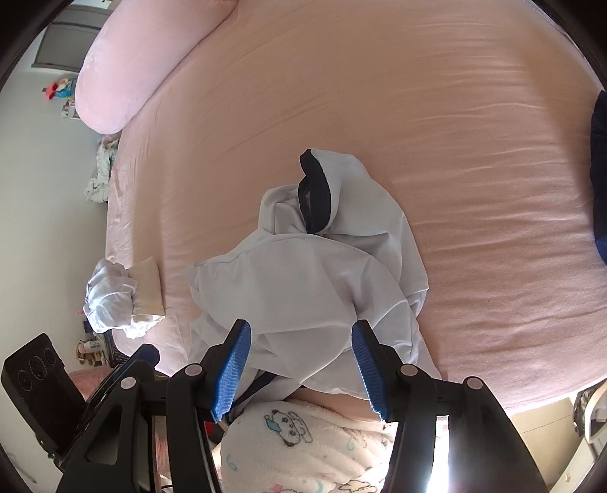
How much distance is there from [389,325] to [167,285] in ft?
1.299

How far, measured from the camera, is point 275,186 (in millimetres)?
257

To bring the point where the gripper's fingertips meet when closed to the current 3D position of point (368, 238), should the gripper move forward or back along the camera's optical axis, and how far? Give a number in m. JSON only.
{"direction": "forward", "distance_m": 0.049}

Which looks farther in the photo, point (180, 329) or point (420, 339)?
point (180, 329)

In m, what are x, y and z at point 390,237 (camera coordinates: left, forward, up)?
(-0.067, 0.172, 0.020)

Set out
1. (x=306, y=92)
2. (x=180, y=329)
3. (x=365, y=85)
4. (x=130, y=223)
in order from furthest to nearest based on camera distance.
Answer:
(x=130, y=223) → (x=180, y=329) → (x=306, y=92) → (x=365, y=85)

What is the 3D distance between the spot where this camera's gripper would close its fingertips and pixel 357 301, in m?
0.045

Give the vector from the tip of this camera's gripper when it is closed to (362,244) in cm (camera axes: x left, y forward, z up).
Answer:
(-4.5, 5.1, 5.1)

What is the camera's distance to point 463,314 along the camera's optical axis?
15.3 cm

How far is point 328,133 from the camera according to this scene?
22.3cm

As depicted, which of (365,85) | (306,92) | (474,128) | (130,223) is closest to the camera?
(474,128)

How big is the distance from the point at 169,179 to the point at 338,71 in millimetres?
384

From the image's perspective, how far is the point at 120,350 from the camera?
625 mm

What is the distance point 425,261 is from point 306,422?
18.9 cm

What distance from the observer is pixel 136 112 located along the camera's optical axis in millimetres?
623

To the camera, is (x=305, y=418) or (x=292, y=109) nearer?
(x=305, y=418)

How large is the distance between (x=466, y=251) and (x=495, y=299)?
4.6 centimetres

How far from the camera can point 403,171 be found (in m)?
0.183

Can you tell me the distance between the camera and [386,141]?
0.190 m

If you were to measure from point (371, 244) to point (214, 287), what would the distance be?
137 millimetres

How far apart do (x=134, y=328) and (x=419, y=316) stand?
0.485m

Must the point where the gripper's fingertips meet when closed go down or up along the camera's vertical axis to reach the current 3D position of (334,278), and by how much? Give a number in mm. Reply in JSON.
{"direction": "up", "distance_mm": 26}

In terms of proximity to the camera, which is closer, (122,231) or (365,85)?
(365,85)

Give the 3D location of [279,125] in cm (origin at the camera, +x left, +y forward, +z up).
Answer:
(3.0, 25.8, 17.3)

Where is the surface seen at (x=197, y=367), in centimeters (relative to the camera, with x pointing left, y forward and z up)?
(3.9, 7.5, -3.9)

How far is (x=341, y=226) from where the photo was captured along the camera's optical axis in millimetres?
184

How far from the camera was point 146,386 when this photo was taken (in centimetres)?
6.5
